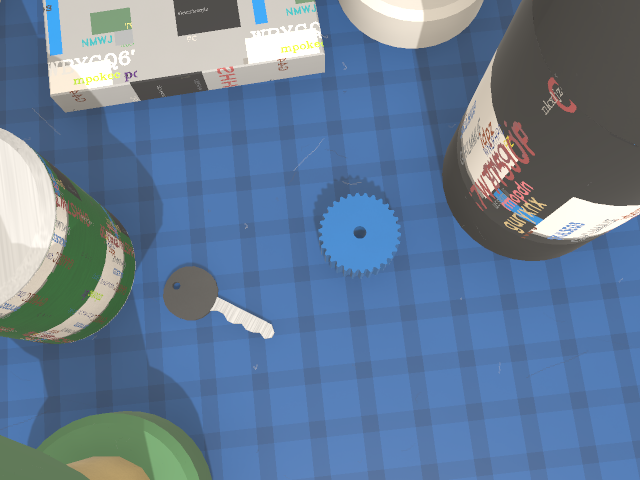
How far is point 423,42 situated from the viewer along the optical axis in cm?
35.3

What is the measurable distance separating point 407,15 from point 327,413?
0.655 ft

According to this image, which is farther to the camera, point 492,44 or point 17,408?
point 492,44

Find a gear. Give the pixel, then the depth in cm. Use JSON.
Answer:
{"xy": [361, 223], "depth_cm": 32.4}

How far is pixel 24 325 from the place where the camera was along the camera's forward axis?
261mm

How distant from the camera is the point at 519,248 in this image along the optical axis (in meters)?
0.32

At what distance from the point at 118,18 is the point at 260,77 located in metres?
0.08

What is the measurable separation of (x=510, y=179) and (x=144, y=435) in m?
0.19

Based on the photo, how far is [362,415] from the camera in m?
0.32

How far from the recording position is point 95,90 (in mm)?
338

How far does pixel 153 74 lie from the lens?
13.31 inches

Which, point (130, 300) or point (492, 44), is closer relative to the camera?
point (130, 300)

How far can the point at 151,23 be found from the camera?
34.4cm

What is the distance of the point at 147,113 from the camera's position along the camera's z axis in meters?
0.36

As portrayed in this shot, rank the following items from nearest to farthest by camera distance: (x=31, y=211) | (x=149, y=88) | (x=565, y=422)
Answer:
(x=31, y=211) < (x=565, y=422) < (x=149, y=88)

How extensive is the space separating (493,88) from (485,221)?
83mm

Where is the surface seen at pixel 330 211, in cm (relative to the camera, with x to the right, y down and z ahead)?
(0.5, -1.4, 32.5)

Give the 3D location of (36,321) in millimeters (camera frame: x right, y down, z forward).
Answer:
(-112, 32, 263)
